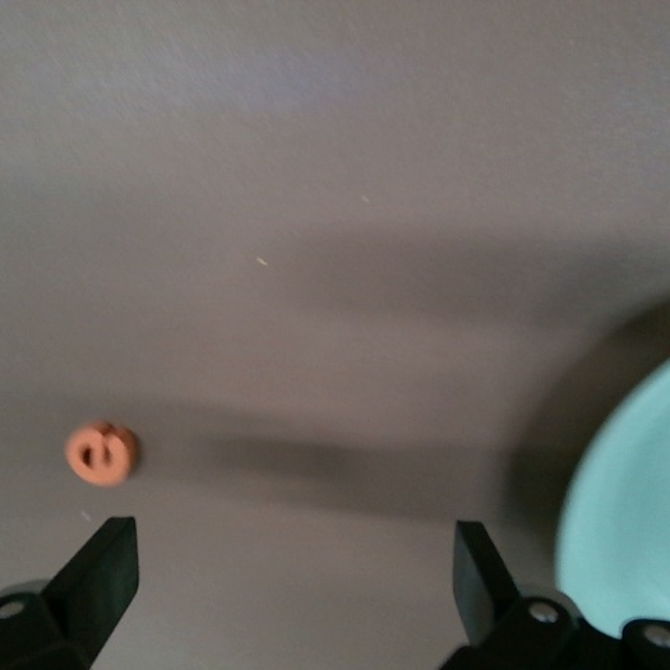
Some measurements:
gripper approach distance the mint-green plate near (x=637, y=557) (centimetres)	5
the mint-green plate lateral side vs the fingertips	right
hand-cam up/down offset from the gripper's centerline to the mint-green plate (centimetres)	4 down
